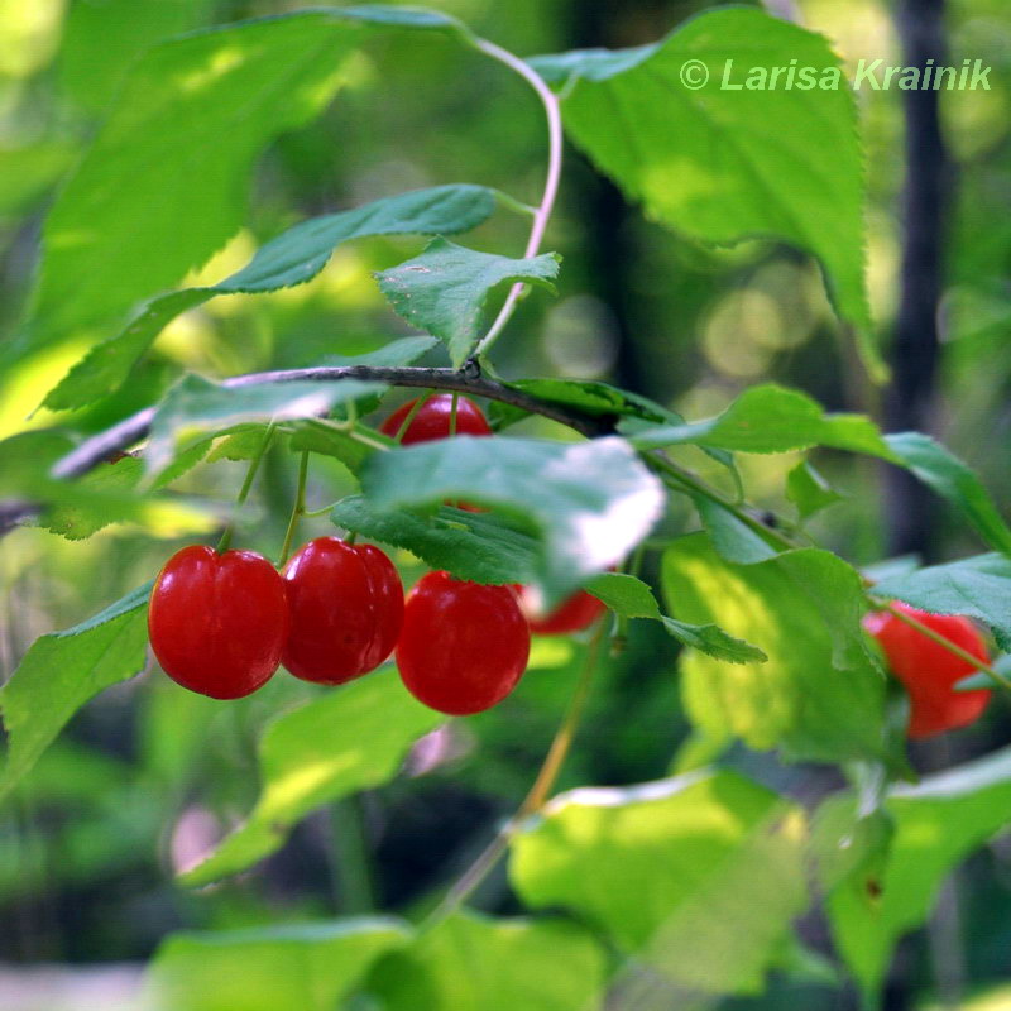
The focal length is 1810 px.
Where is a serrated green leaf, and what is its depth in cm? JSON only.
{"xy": [187, 156], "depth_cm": 21.9}
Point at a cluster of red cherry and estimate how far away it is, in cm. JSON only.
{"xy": [349, 611], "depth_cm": 16.4}
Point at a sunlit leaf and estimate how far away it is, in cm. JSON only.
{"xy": [279, 273], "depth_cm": 17.7}
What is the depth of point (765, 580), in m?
0.190
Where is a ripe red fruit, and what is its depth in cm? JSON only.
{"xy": [217, 621], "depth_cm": 15.8}
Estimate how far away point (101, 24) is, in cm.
29.5
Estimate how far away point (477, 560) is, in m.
0.152
